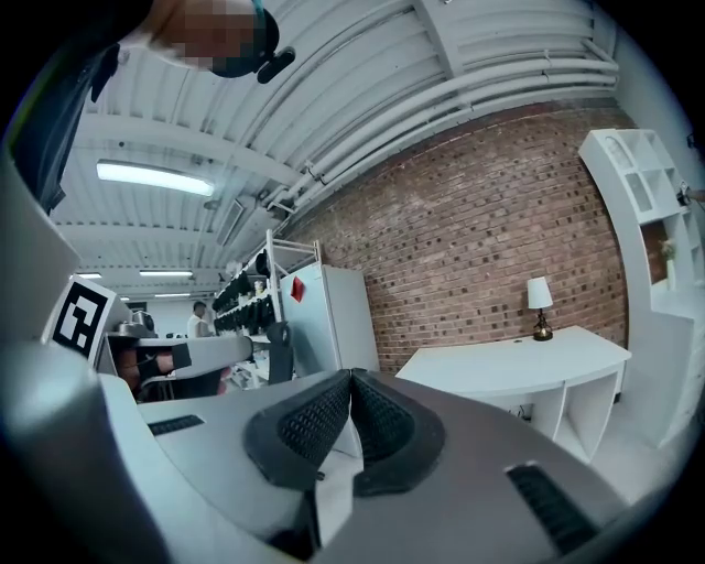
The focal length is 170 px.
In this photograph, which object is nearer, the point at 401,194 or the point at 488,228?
the point at 488,228

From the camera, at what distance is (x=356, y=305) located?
1.309 metres

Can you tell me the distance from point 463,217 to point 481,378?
1.067 meters

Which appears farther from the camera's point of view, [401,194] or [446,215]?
[401,194]

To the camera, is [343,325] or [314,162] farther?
[314,162]

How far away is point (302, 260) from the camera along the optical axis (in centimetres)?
192.0

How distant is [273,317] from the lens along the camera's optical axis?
1.290m

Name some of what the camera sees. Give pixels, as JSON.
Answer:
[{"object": "desk", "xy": [518, 364]}, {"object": "lamp", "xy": [538, 296]}]

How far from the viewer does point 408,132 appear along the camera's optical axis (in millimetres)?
1113

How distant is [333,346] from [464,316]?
3.122 ft

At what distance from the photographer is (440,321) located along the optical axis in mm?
1173

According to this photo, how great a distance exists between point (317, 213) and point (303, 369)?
171.8cm

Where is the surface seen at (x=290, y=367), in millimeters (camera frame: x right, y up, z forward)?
(-389, -531, 920)

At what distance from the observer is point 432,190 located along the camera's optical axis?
3.907 ft

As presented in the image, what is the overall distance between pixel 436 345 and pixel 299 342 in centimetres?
106.6

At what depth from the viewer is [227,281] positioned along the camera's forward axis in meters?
3.002

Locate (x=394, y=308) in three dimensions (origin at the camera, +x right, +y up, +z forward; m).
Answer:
(0.355, -0.240, 1.389)

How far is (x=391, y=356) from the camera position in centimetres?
139.4
